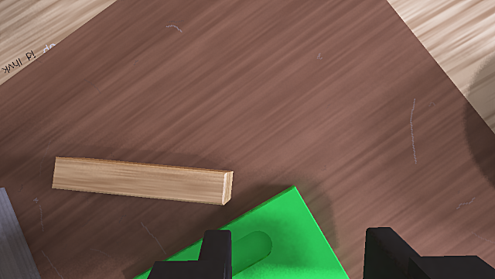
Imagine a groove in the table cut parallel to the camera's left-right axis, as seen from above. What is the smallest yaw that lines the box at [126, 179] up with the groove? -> 5 deg
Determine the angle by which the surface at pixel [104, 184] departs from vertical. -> 90 deg
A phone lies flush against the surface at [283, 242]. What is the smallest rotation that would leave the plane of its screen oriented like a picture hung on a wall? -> 90 deg
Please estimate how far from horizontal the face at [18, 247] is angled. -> 90 deg
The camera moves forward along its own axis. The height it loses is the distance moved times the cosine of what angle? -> 6 deg
